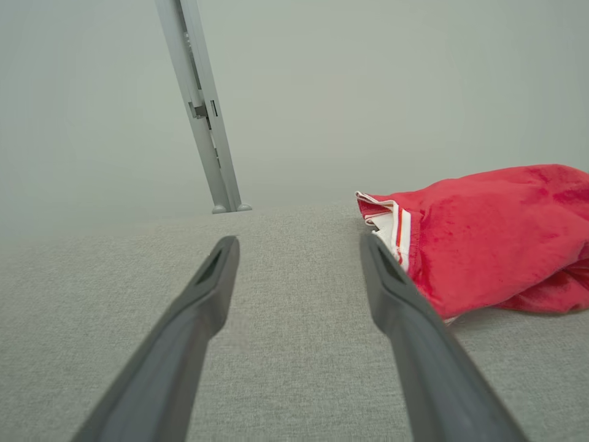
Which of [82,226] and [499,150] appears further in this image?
[82,226]

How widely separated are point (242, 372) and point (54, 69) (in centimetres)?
78.5

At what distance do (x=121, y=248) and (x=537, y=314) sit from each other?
467mm

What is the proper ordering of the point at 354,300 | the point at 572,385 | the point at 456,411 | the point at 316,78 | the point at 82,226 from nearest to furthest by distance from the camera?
the point at 456,411 → the point at 572,385 → the point at 354,300 → the point at 316,78 → the point at 82,226

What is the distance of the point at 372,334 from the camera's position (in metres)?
0.245

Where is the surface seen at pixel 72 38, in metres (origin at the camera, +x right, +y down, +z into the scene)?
(-0.472, -0.388, 0.612)

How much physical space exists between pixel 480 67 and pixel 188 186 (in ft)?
2.401

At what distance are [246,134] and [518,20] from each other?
613 mm

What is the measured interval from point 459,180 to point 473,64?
1.563 feet

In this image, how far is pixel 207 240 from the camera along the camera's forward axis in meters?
0.399

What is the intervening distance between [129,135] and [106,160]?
9.8 cm

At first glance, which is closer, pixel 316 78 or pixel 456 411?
pixel 456 411

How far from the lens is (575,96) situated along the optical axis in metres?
0.674

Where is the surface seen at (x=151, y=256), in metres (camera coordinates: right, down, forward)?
(-0.180, 0.046, 0.378)

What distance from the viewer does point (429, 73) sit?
0.644m

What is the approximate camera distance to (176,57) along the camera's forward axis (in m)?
0.634

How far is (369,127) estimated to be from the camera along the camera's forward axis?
698 millimetres

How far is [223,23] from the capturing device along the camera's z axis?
595 millimetres

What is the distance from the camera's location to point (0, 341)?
0.913 ft

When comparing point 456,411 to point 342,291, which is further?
point 342,291

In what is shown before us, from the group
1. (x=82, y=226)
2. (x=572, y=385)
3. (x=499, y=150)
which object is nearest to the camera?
(x=572, y=385)

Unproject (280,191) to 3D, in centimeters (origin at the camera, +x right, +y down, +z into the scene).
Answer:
(-3.5, -7.6, 77.9)

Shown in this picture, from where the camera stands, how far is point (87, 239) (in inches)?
17.75
